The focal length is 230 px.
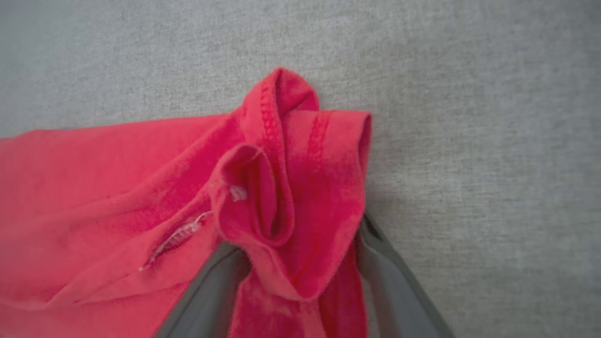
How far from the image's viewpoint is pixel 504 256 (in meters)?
0.077

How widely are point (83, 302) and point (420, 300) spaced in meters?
0.154

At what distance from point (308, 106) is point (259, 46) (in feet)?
0.146

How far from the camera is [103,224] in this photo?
0.374 feet

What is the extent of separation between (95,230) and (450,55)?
0.183m

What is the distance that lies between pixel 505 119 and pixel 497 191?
1.04 inches

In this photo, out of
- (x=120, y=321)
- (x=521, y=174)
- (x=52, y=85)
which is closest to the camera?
(x=521, y=174)

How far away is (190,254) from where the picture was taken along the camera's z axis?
0.097 m

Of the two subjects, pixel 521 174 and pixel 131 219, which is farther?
pixel 131 219

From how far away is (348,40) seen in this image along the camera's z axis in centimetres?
9.9

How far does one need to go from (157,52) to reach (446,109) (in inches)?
5.76

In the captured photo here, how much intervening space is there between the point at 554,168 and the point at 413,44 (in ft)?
0.221

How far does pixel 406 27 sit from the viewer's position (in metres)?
0.094

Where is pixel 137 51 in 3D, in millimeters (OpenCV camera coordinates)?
(-94, -67, 130)

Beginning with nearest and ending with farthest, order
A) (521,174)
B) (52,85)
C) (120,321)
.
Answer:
(521,174) < (120,321) < (52,85)

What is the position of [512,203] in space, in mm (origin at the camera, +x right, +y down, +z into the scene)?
(74, 12, 78)

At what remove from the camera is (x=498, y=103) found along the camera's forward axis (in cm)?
8.2

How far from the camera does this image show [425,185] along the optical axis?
85 millimetres

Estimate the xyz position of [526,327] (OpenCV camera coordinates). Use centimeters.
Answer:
(7.7, 5.5, 7.3)

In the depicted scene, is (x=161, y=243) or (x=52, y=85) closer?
(x=161, y=243)

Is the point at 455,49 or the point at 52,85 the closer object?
the point at 455,49

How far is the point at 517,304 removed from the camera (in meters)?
0.075

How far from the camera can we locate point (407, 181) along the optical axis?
0.284ft
